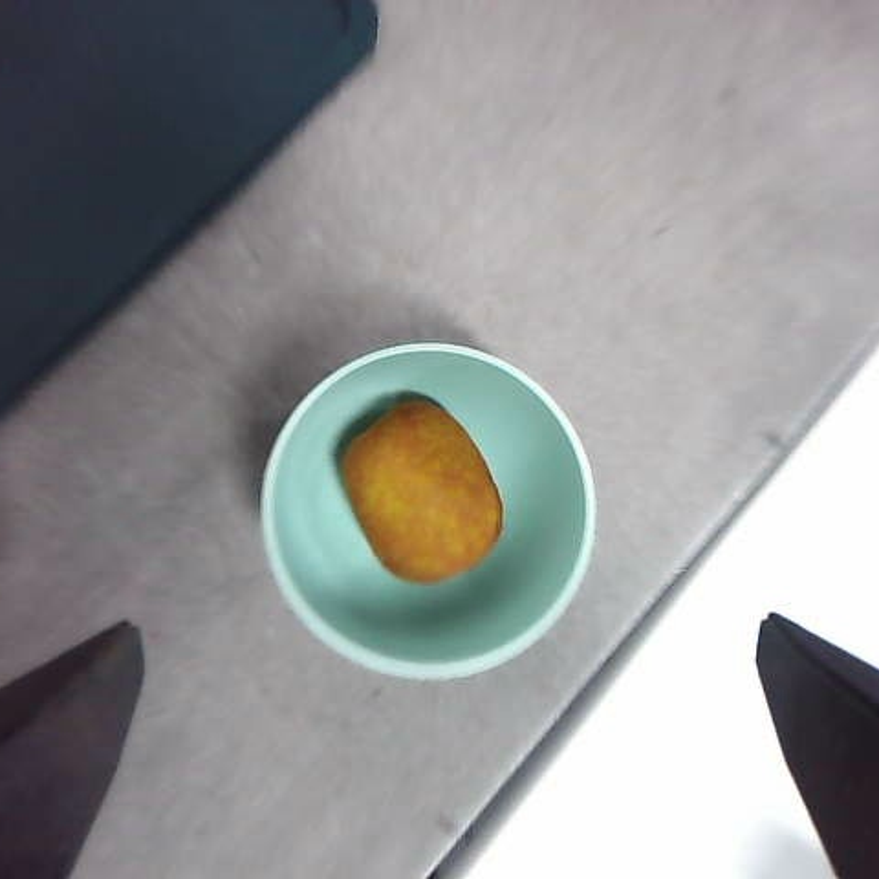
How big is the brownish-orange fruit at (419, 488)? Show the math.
Actual size ≈ 6.8 cm
Edge pixels: (383, 415), (462, 572)
Apparent size = √((462 - 383)² + (572 - 415)²) = 176 px
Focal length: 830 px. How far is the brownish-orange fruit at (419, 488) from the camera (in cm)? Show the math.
Distance from the camera = focal length × actual size / apparent size = 830 × 6.8 / 176 = 32.1 cm
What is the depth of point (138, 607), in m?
0.336
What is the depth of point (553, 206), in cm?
37.5
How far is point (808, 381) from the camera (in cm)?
38.0
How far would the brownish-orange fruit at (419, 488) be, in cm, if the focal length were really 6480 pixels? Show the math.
Distance from the camera = focal length × actual size / apparent size = 6480 × 6.8 / 176 = 250.4 cm
